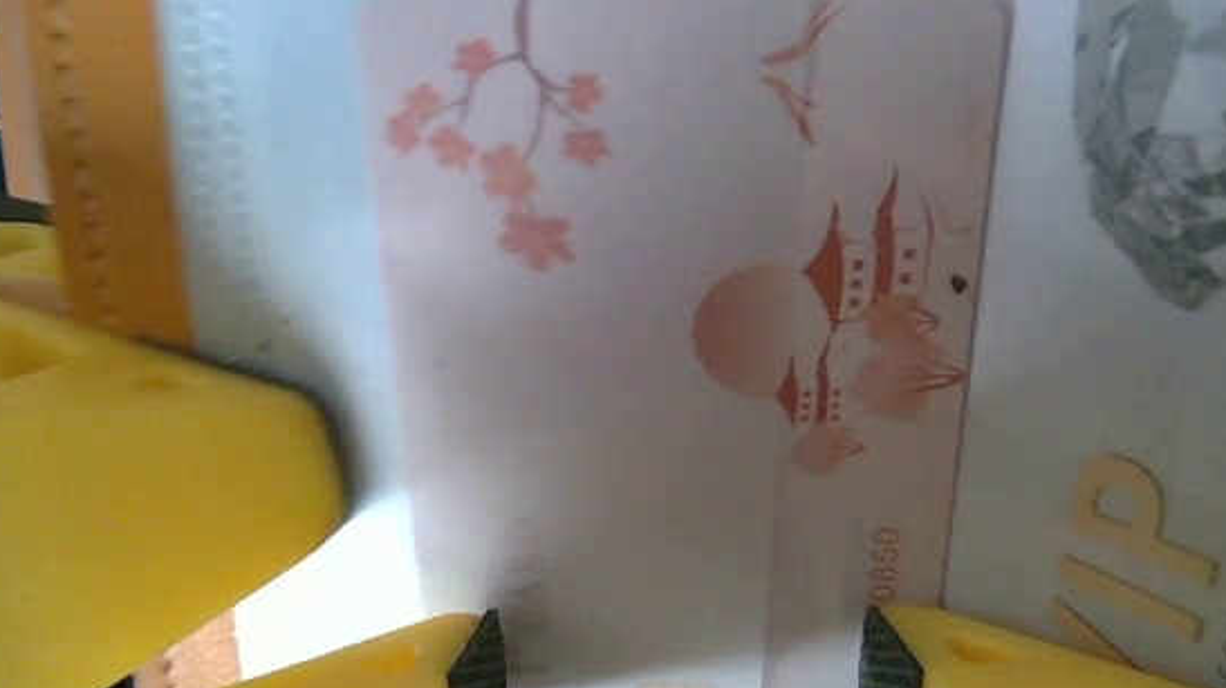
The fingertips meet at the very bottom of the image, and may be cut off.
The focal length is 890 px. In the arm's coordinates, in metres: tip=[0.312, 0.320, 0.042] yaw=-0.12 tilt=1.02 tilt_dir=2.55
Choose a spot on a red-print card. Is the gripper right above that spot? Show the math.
Red-print card: pixel (682, 218)
Going straight down, the gripper lands at: (684, 656)
Offset right in the picture ≈ 0.011 m
Offset up in the picture ≈ 0.046 m
Picture right, in the arm's axes = (cos(yaw), sin(yaw)) = (cos(-0.12), sin(-0.12)) = (0.993, -0.120)
Picture up, in the arm's axes = (-sin(yaw), cos(yaw)) = (0.120, 0.993)
Move = offset right · picture right + offset up · picture up = 0.011 · (0.993, -0.120) + 0.046 · (0.120, 0.993) = (0.016, 0.044) m
New position = tip + move = (0.312, 0.320) + (0.016, 0.044) = (0.328, 0.364) m
Distance to move = √(0.016² + 0.044²) = 0.047 m
Lined up (within 0.02 m)? 0.047 ≥ 0.02, so no
